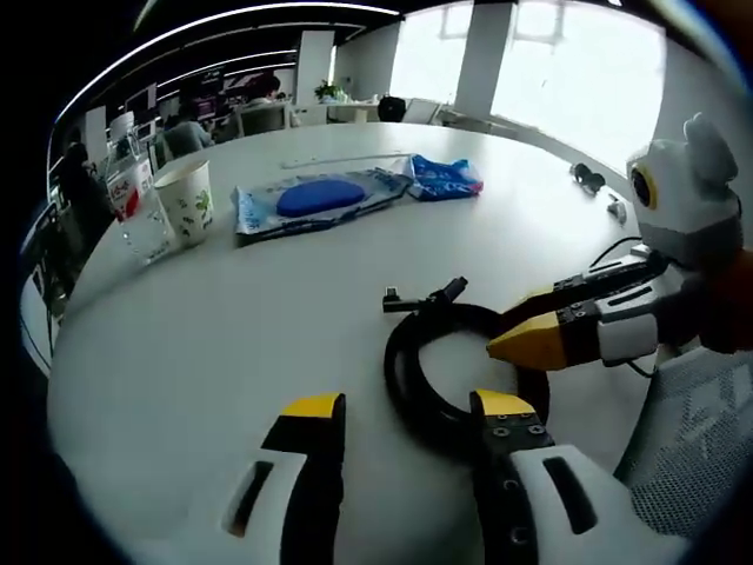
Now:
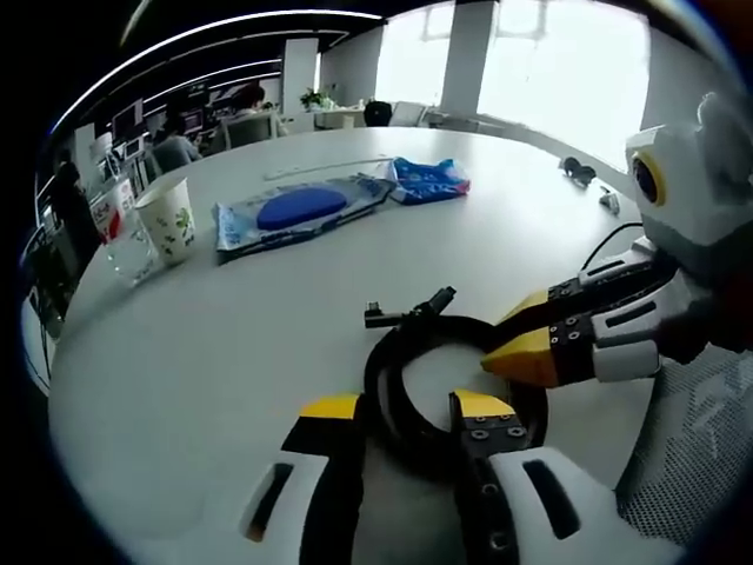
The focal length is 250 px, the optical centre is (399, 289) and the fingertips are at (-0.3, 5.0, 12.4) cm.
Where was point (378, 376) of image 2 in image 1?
[395, 358]
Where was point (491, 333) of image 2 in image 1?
[498, 321]
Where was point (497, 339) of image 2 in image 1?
[504, 325]
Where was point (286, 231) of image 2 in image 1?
[306, 219]
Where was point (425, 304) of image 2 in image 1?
[440, 292]
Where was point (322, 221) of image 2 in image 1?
[341, 212]
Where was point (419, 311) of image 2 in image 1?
[434, 298]
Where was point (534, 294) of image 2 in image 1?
[540, 287]
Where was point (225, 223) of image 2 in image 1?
[244, 207]
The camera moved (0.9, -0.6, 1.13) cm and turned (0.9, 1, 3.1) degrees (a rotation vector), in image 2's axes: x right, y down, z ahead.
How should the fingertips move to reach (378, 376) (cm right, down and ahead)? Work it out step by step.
In image 1: (395, 358)
Lens distortion: too large to triangulate
Depth by eye: about 12.7 cm
Right of the camera: about -1.2 cm
Down from the camera: about 4.6 cm
From the fingertips = (right, down, depth) - fingertips = (-1.2, 4.6, 12.7) - (-0.3, 5.0, 12.4) = (-0.9, -0.4, 0.3) cm
Between the fingers? yes
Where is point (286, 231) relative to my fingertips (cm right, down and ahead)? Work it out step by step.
In image 1: (306, 219)
Lens distortion: too large to triangulate
Depth by eye: about 22.3 cm
Right of the camera: about -11.2 cm
Down from the camera: about -5.8 cm
From the fingertips = (right, down, depth) - fingertips = (-11.2, -5.8, 22.3) - (-0.3, 5.0, 12.4) = (-10.9, -10.8, 9.9) cm
Between the fingers? no
